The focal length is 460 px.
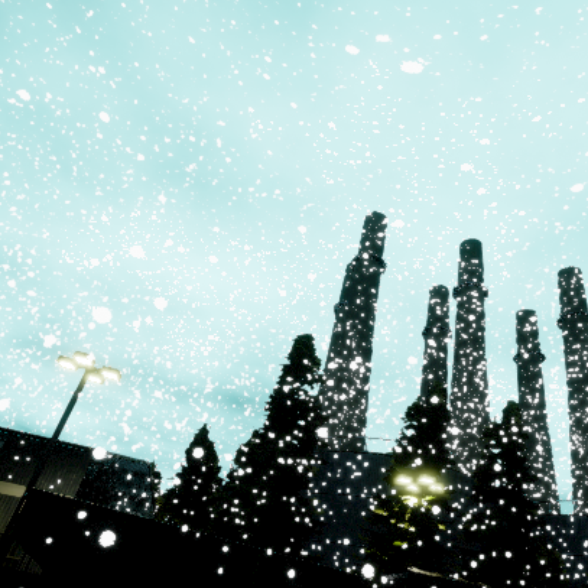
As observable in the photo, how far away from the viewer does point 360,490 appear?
3020 centimetres

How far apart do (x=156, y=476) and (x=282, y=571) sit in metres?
34.5

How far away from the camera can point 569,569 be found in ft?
108

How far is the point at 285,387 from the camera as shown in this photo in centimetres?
875

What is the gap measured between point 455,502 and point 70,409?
24.8 metres

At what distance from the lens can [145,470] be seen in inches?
1292

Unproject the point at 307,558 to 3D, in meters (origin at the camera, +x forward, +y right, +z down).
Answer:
(29.08, 0.91, 17.69)

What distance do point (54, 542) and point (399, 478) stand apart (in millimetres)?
16411

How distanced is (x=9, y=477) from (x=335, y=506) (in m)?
19.3

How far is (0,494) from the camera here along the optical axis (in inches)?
809

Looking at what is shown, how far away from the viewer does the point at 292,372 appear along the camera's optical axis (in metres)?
30.7

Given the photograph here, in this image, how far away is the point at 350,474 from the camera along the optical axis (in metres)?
31.2

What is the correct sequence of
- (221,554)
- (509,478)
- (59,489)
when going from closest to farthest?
1. (221,554)
2. (59,489)
3. (509,478)

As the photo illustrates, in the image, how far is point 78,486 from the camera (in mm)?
21085

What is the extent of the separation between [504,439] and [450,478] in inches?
675

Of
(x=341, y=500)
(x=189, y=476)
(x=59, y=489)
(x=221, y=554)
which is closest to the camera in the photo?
(x=221, y=554)

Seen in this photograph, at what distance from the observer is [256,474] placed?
30281mm

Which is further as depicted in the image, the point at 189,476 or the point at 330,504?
the point at 330,504

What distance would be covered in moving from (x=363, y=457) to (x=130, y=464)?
1539 centimetres

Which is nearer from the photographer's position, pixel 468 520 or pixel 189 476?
pixel 189 476

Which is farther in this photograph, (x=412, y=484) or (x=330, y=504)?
(x=330, y=504)

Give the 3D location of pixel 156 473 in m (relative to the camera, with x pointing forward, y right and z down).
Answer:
(46.14, -13.69, 18.43)

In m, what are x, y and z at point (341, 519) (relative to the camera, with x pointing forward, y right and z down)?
(29.46, 3.25, 15.27)
